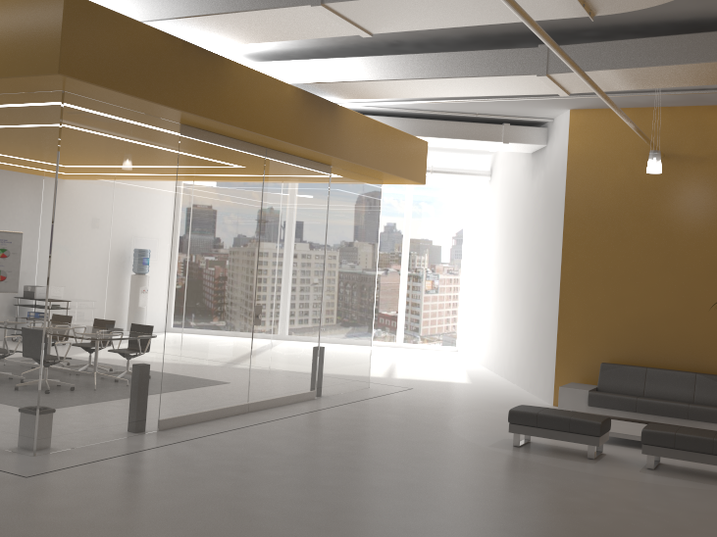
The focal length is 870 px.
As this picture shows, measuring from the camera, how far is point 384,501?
715 cm

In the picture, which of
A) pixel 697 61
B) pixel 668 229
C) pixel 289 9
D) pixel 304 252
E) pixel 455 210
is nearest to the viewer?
pixel 289 9

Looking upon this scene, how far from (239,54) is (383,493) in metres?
6.10

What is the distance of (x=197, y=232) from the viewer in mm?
9584

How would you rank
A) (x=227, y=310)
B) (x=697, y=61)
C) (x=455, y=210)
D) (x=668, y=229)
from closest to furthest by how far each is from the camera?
(x=697, y=61) → (x=227, y=310) → (x=668, y=229) → (x=455, y=210)

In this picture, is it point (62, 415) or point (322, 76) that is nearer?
point (62, 415)

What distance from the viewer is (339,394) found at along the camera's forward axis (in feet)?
42.2

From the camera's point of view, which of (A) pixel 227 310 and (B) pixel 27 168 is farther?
(A) pixel 227 310

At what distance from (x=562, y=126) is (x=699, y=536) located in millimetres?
8060

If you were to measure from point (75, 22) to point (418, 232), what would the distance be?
48.7 feet

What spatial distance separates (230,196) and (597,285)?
19.6ft

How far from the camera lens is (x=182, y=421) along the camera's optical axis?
9559 millimetres

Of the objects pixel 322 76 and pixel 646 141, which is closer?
pixel 322 76

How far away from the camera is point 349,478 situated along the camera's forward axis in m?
7.80

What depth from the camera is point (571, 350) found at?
13.3m

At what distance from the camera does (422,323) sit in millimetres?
21372

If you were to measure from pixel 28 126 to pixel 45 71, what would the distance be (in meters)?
0.97

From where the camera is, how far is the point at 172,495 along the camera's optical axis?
678 centimetres

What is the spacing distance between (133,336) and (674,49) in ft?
19.8

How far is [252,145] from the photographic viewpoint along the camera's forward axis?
10433 millimetres

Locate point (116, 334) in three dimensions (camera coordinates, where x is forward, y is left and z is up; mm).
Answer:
(8490, 2390, -654)

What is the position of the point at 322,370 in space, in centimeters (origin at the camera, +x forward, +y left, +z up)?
(1237, 52, -145)

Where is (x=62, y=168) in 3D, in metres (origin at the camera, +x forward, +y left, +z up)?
(7.70, 2.68, 0.91)
